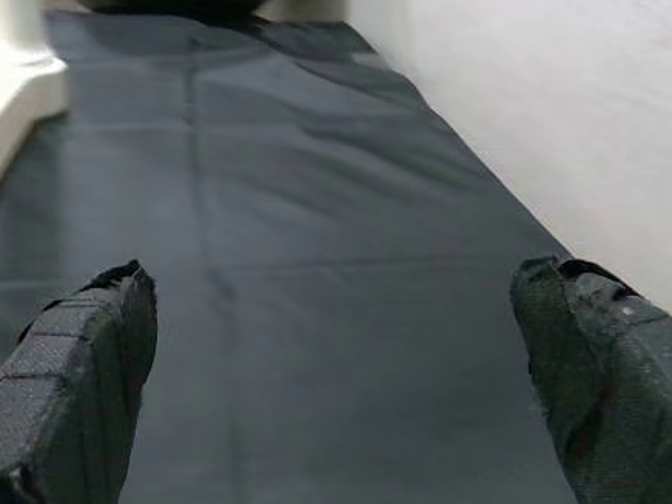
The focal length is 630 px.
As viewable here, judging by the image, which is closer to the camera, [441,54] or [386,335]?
[386,335]

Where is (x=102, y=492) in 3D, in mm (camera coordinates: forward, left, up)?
(77, 29, -30)

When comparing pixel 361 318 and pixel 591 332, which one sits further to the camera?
pixel 361 318

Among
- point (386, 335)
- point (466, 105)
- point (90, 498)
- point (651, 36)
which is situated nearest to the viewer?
point (90, 498)

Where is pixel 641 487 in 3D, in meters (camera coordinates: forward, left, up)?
(0.075, -0.034, -0.026)

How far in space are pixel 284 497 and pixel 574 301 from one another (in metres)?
0.136

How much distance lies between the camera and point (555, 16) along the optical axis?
453 mm

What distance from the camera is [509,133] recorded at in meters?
0.514

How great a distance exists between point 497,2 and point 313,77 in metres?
0.177

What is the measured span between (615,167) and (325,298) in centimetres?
23.7

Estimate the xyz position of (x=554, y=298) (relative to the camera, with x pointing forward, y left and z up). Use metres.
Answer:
(0.094, -0.031, -0.007)

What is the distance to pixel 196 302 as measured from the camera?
279mm

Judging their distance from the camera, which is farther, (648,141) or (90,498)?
(648,141)

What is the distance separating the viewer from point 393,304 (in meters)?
0.292

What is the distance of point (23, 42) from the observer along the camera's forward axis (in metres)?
0.458

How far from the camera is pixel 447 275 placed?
1.053 feet

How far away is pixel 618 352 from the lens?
0.079m

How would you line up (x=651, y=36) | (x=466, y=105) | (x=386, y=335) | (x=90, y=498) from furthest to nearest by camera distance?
(x=466, y=105) → (x=651, y=36) → (x=386, y=335) → (x=90, y=498)

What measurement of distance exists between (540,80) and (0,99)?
38.9 cm

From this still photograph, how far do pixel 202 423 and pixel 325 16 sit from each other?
0.745 meters

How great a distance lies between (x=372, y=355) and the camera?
259 millimetres

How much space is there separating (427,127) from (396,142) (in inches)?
1.78

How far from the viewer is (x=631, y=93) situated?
401 millimetres
